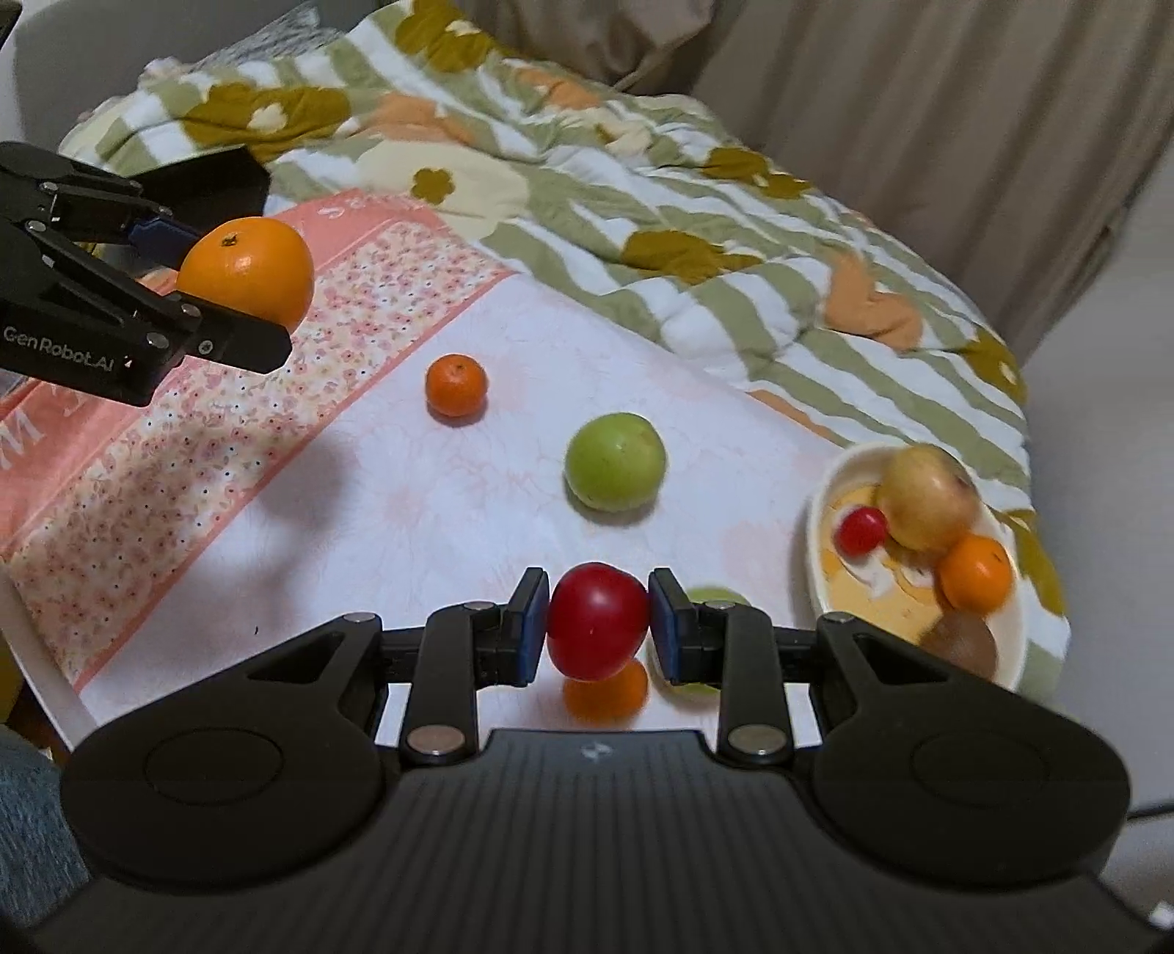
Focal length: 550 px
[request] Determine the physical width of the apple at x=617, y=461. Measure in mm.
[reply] Probably around 52 millimetres.
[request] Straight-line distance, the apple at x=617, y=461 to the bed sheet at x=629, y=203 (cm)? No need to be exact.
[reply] roughly 67 centimetres
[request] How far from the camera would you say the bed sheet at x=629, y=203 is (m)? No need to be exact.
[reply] It's roughly 0.81 metres from the lens.
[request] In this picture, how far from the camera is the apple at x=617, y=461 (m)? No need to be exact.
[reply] About 0.27 metres.
